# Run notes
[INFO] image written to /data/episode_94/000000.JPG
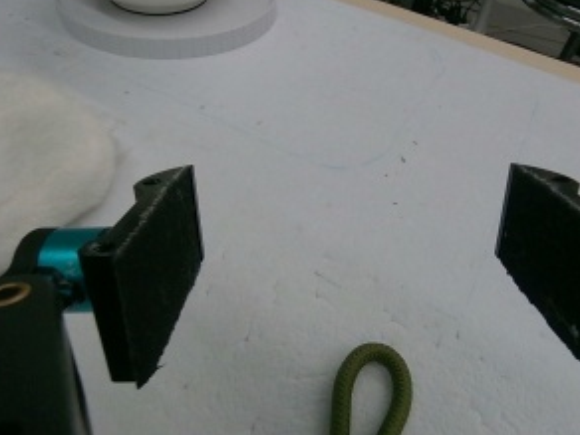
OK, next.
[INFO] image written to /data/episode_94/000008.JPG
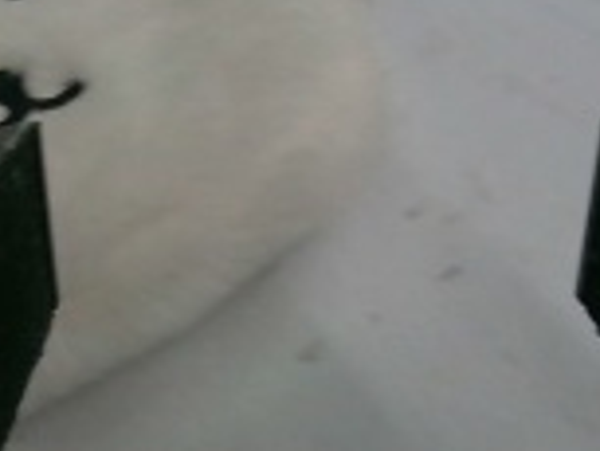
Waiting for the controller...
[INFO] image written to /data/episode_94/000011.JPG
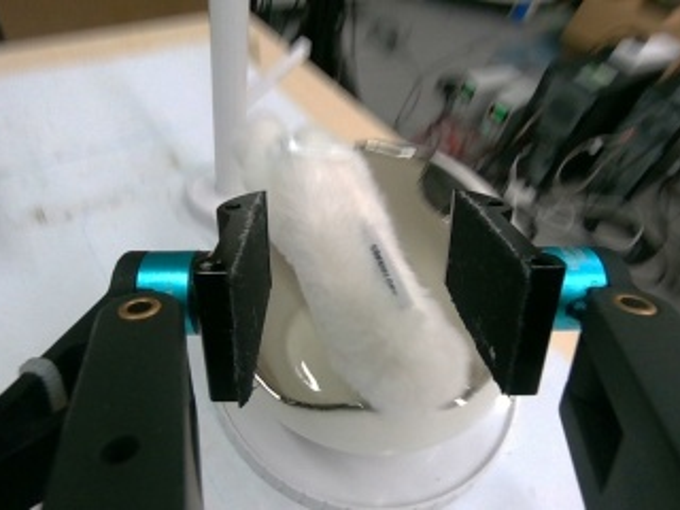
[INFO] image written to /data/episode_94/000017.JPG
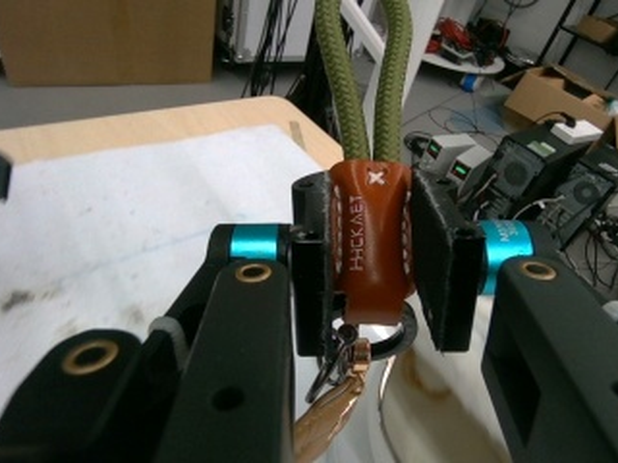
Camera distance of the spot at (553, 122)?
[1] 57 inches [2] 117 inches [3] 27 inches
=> [1]
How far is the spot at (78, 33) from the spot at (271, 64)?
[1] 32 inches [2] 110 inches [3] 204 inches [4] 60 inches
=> [1]
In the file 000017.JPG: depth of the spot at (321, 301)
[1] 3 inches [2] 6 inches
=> [1]
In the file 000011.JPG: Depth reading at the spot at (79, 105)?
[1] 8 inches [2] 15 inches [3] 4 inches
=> [2]
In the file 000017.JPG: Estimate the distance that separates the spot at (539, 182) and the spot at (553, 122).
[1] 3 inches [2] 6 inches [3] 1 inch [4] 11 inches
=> [4]
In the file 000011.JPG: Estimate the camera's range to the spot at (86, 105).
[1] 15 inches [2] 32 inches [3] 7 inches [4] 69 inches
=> [1]
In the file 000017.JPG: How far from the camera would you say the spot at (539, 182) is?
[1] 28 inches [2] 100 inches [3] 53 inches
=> [3]
